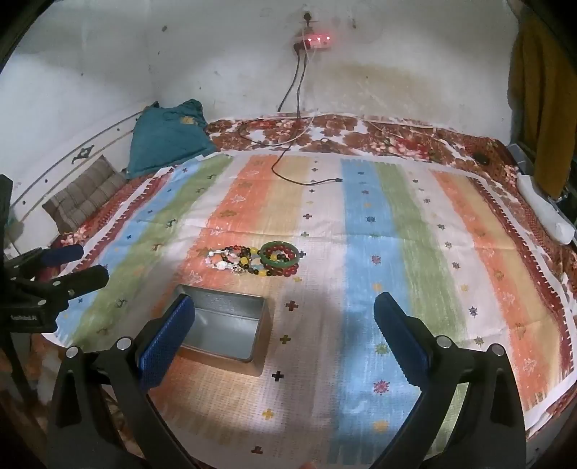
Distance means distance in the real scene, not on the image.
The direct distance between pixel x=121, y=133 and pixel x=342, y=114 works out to 1133 millimetres.
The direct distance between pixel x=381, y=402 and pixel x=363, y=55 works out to 1178 millimetres.
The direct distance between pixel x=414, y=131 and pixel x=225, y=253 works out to 948 millimetres.
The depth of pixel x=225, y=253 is 421 millimetres.
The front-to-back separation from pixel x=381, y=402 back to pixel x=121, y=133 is 617 millimetres.
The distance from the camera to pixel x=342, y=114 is 916 millimetres.
